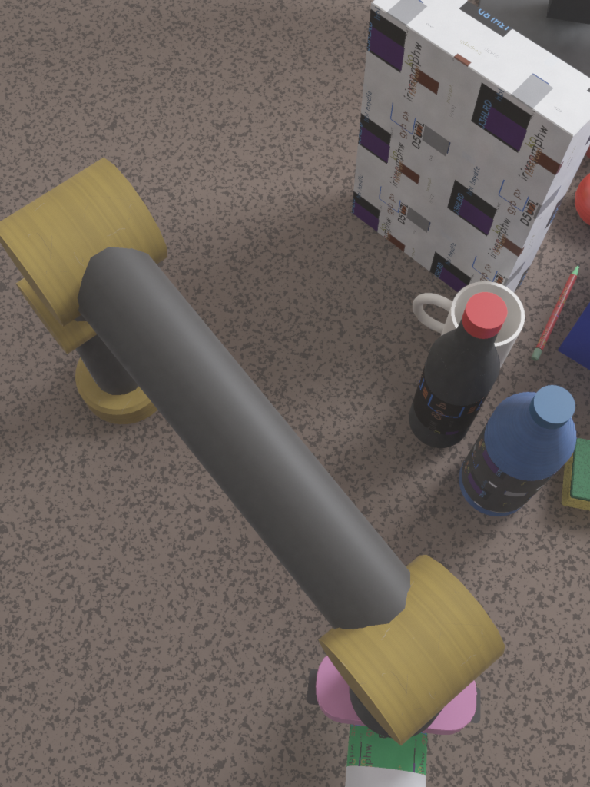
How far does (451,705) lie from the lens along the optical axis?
0.567 m

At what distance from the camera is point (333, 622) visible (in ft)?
1.450

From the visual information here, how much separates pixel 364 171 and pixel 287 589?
41.4cm

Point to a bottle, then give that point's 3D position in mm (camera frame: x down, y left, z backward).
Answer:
[459, 374], at (-15, -131, -669)

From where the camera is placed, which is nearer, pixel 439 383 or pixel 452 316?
pixel 439 383

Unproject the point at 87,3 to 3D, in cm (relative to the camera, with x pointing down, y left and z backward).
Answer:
(-48.1, 25.6, -103.2)

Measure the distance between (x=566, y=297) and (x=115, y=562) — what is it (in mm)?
524

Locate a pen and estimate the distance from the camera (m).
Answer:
(555,315), 0.858 m

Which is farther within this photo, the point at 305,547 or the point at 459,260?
the point at 459,260

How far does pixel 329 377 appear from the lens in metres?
0.842

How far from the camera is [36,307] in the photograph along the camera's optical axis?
0.625 metres

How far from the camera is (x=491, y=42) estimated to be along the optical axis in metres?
0.633

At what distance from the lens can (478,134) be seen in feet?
2.206

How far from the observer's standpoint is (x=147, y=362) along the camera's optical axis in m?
0.449

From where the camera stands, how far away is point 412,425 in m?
0.812

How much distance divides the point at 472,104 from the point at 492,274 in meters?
0.196

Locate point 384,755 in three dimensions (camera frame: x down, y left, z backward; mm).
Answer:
(259, -64, -600)

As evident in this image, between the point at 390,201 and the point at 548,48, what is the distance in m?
0.328
